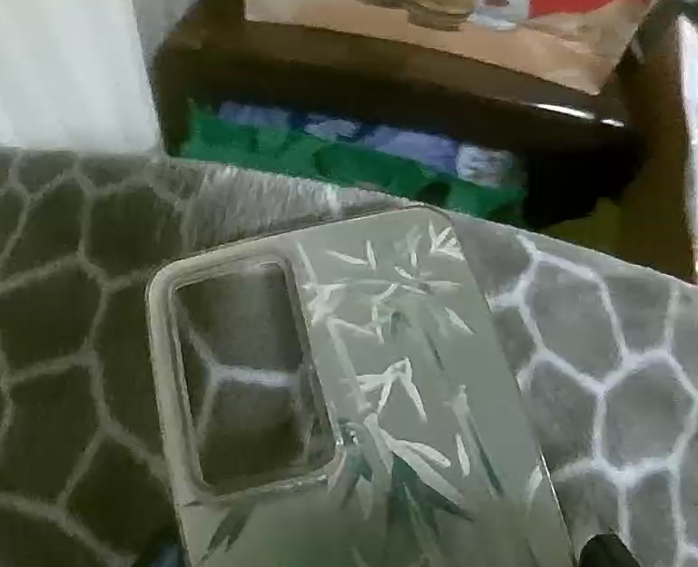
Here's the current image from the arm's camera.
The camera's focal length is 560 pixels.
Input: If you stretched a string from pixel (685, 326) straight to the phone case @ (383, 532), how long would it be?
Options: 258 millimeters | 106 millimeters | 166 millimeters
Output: 106 millimeters
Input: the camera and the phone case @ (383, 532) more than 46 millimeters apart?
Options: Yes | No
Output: Yes
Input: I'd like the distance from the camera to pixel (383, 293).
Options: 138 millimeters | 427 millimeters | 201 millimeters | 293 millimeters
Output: 138 millimeters
